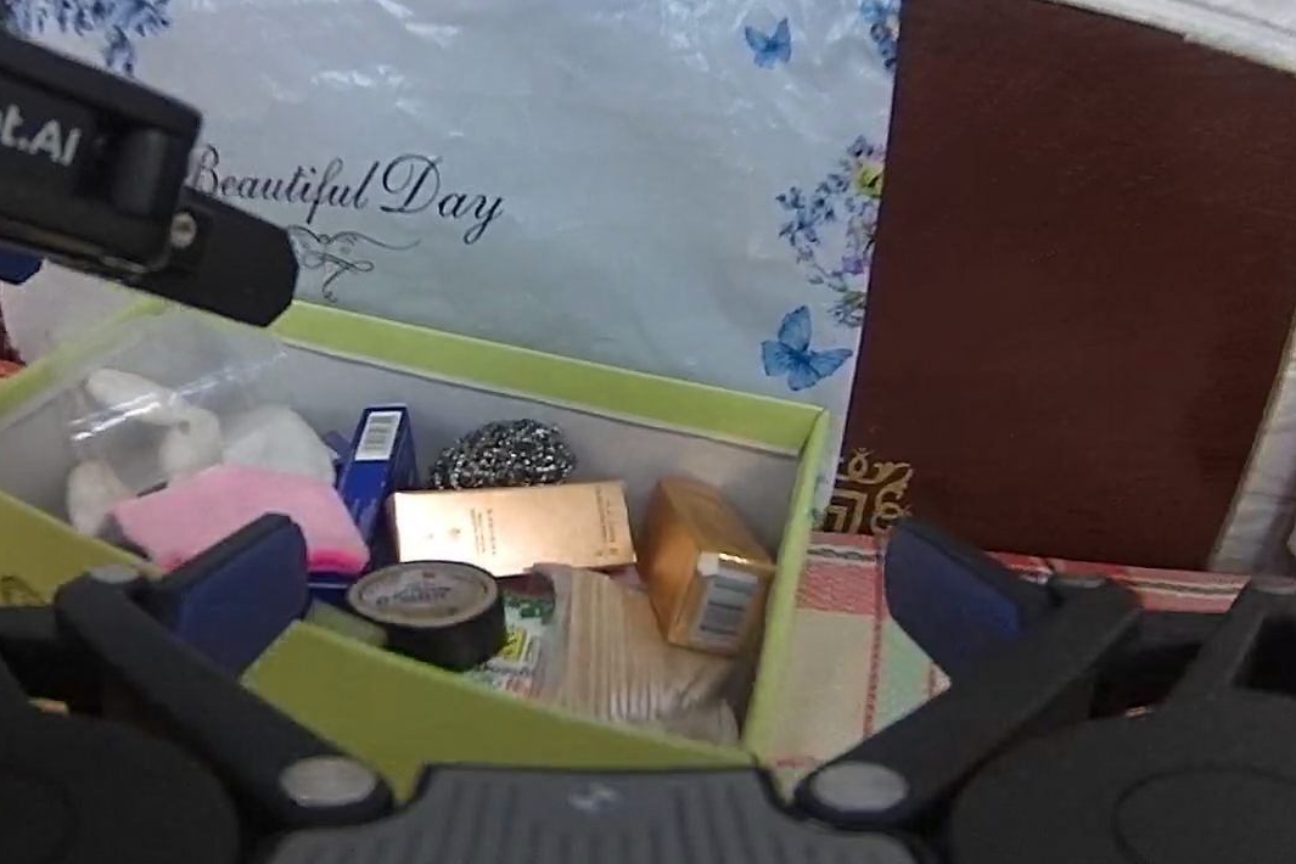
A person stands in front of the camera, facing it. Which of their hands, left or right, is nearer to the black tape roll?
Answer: right
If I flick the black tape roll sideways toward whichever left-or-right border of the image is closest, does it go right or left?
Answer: left
